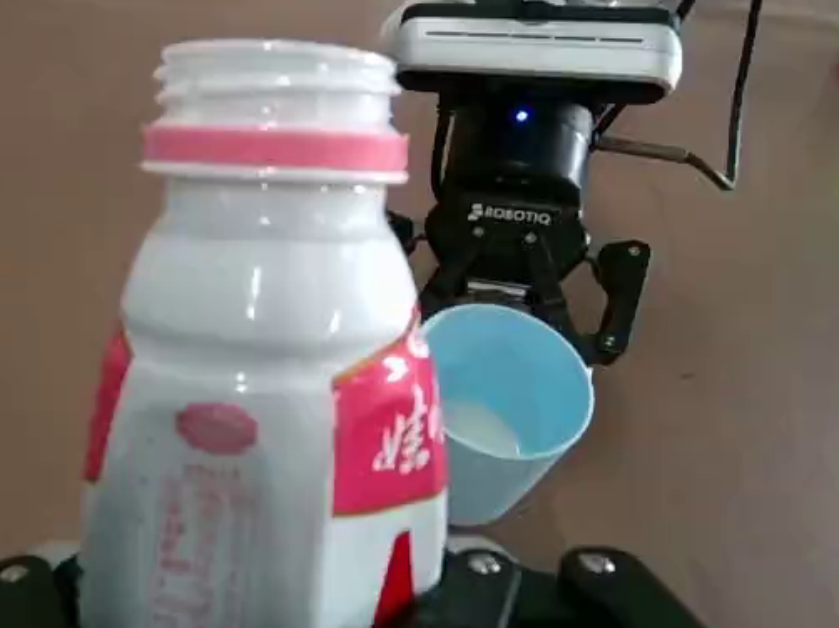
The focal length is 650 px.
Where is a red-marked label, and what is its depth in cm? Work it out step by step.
Location: (390, 426)
Endpoints: (389, 346), (389, 506)
Size in pixels = 506 − 346 = 160 px
True size ≈ 2.3 cm
Distance = focal length × true size / size in pixels = 650 × 2.3 / 160 = 9.3 cm
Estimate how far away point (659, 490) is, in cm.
32.2
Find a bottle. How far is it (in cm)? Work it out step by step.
Location: (266, 520)
Endpoints: (107, 359), (428, 359)
Size in pixels = 428 − 107 = 321 px
True size ≈ 4.6 cm
Distance = focal length × true size / size in pixels = 650 × 4.6 / 321 = 9.3 cm
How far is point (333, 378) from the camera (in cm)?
8.4
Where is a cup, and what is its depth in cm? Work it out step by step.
Location: (515, 384)
Endpoints: (500, 306), (526, 492)
Size in pixels = √((526 − 500)² + (492 − 306)²) = 188 px
True size ≈ 7.7 cm
Distance = focal length × true size / size in pixels = 650 × 7.7 / 188 = 26.6 cm
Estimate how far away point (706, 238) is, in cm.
46.8
